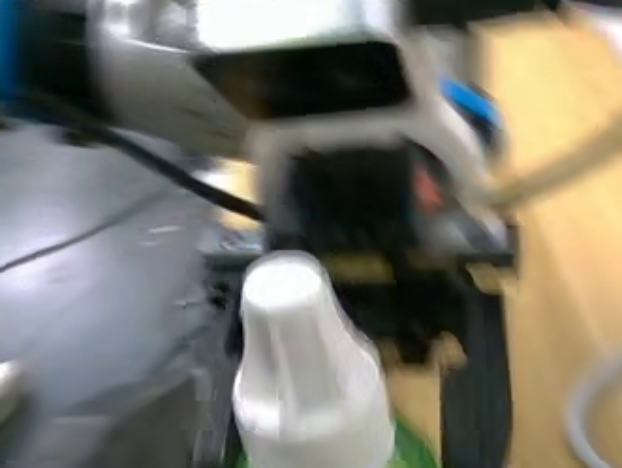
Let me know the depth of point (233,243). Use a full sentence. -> From the viewpoint of this photo, point (233,243) is 185 millimeters away.
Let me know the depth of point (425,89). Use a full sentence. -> From the viewpoint of this photo, point (425,89) is 163 millimeters away.
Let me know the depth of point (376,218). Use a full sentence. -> From the viewpoint of this photo, point (376,218) is 171 millimeters away.
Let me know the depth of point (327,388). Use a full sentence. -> From the viewpoint of this photo, point (327,388) is 107 millimeters away.
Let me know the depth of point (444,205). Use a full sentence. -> From the viewpoint of this photo, point (444,205) is 176 millimeters away.
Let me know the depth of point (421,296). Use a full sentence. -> From the viewpoint of this photo, point (421,296) is 177 millimeters away.
